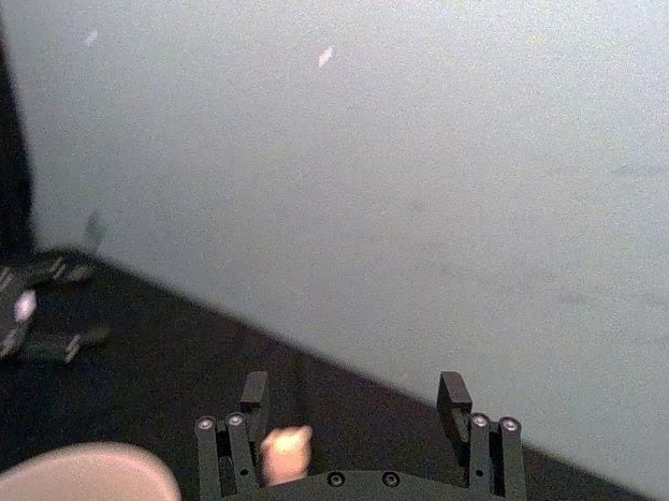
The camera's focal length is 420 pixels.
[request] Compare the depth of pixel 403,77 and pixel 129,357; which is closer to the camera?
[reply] Pixel 403,77.
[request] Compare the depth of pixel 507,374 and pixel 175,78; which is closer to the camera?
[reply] Pixel 507,374.
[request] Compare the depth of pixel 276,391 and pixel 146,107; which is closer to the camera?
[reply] Pixel 276,391.
